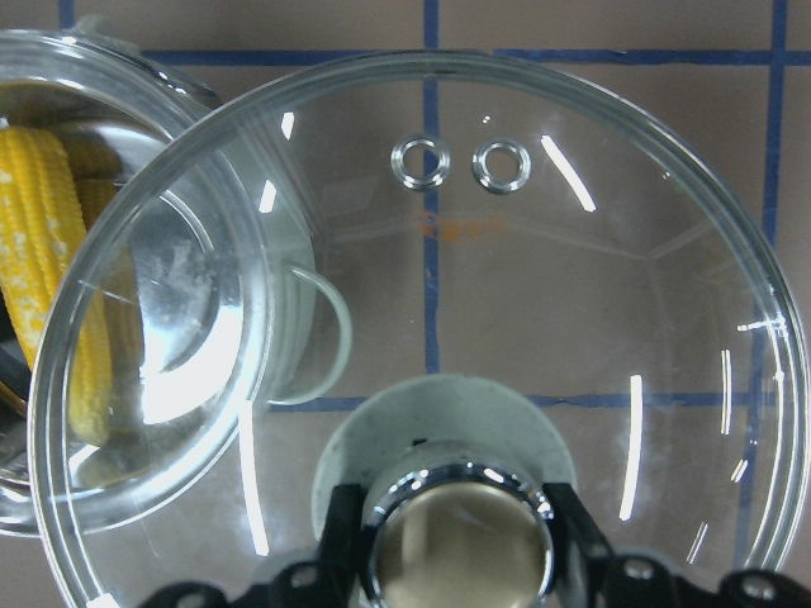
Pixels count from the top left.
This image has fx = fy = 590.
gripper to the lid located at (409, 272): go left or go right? left
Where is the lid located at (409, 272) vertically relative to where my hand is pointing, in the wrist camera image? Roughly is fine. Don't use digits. up: six centimetres
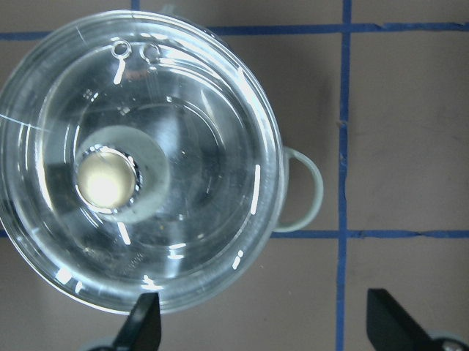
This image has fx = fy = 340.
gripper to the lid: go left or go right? left
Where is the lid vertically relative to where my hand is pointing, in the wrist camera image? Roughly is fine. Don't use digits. up: six centimetres
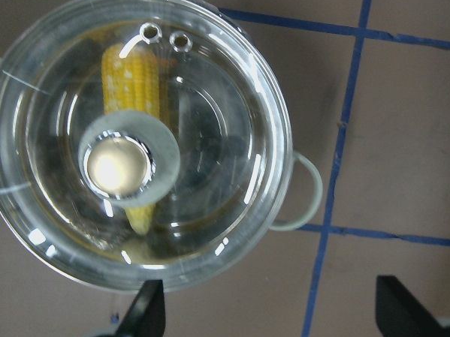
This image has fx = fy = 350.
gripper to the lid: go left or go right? left
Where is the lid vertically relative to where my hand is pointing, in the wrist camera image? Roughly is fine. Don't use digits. up: six centimetres
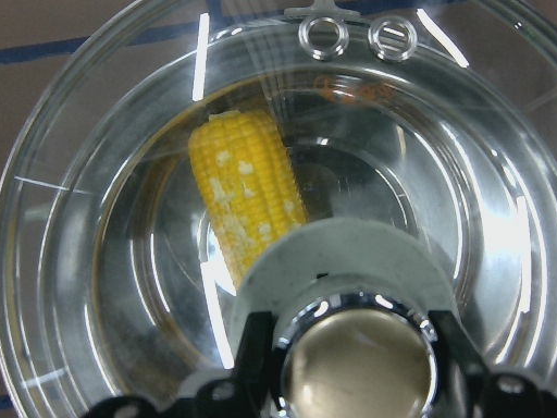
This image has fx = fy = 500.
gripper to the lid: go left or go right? right
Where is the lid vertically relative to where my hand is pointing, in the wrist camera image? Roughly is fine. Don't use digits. up: seven centimetres
